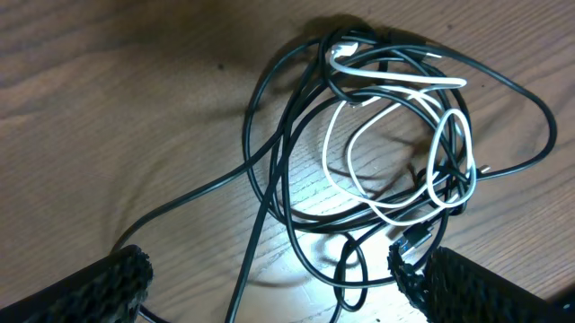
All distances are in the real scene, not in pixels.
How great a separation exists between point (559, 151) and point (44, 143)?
0.407 m

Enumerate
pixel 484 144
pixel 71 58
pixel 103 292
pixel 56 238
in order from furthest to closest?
pixel 484 144 → pixel 56 238 → pixel 71 58 → pixel 103 292

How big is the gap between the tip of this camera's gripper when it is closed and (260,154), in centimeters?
11.5

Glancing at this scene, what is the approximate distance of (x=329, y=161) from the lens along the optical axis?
0.743 ft

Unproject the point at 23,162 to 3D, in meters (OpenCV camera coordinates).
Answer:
(-0.182, 0.000, 0.197)

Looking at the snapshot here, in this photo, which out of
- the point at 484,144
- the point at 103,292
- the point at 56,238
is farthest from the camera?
the point at 484,144

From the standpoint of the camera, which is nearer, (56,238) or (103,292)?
(103,292)

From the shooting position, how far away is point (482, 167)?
245 millimetres

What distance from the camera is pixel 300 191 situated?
0.750 feet

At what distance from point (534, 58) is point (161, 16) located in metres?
0.282

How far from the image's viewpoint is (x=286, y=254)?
23.9 centimetres

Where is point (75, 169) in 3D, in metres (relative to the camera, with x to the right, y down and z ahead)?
(-0.151, 0.005, 0.203)

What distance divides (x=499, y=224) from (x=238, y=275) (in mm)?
236

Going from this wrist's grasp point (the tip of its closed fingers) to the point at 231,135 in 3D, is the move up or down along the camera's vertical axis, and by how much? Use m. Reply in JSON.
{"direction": "up", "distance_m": 0.053}

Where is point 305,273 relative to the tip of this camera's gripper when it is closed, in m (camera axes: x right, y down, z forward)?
(0.014, 0.060, 0.150)

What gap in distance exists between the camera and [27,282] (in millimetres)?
216

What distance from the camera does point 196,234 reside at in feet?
0.737

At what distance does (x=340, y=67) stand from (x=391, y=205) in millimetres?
106

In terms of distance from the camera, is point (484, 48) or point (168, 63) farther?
point (484, 48)

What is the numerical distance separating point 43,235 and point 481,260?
362 millimetres

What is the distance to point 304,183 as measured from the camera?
0.746ft

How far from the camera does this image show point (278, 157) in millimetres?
218

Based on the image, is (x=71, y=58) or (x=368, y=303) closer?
(x=71, y=58)

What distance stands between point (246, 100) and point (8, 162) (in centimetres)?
16.7

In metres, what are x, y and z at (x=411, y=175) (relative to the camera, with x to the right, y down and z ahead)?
(0.099, 0.011, 0.239)

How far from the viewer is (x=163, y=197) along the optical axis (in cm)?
21.5

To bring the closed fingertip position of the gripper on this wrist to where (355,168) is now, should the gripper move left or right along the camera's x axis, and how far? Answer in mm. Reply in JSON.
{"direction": "right", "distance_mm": 52}
